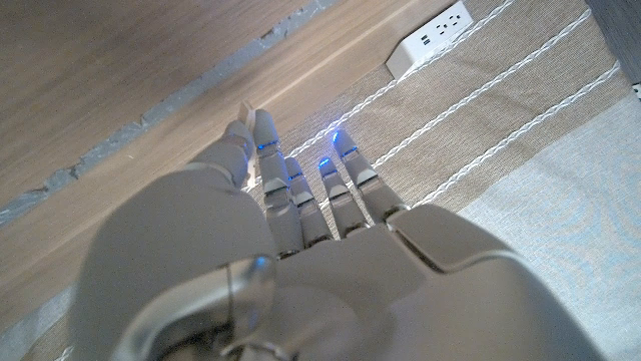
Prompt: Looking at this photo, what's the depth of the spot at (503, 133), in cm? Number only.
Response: 44.2

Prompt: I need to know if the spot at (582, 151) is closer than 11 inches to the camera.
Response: no

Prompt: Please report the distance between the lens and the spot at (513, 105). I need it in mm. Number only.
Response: 443

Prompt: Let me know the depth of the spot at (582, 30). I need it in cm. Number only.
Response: 44.2

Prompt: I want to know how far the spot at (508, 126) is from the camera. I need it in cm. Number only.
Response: 44.3

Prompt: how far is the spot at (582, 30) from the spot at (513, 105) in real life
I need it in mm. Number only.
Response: 189

